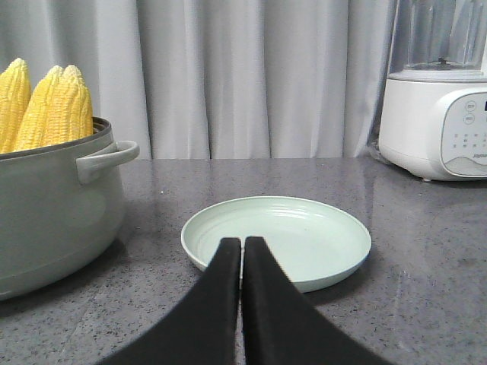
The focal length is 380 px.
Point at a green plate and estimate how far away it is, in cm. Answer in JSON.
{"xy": [318, 243], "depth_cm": 41.8}
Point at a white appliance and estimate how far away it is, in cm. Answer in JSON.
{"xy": [434, 122], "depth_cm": 58.3}
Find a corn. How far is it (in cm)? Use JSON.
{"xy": [14, 80], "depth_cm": 45.6}
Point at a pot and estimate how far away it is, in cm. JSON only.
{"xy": [62, 192], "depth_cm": 32.5}
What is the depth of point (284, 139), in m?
0.804
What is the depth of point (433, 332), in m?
0.295
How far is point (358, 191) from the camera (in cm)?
60.0
